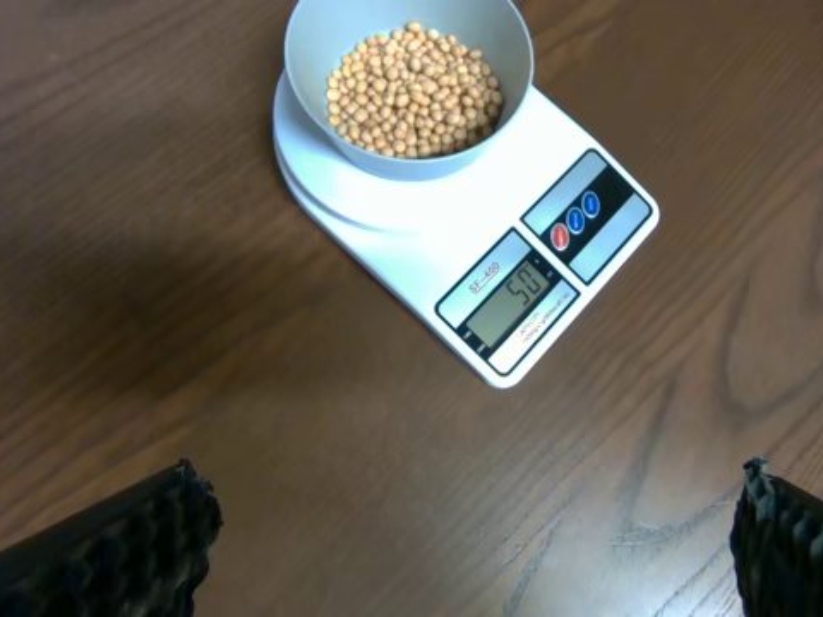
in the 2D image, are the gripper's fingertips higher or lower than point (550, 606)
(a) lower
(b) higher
b
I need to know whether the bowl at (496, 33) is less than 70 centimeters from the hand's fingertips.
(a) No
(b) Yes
b
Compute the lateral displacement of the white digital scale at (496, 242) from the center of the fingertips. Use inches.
Right by 0.4 inches.
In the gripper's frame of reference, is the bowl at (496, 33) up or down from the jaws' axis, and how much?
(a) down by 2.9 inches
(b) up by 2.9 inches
b
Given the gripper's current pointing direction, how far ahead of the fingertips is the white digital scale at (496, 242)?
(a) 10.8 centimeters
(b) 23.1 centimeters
b
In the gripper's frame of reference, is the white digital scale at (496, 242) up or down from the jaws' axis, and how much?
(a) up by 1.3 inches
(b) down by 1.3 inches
b
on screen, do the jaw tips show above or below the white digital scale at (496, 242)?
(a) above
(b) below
b
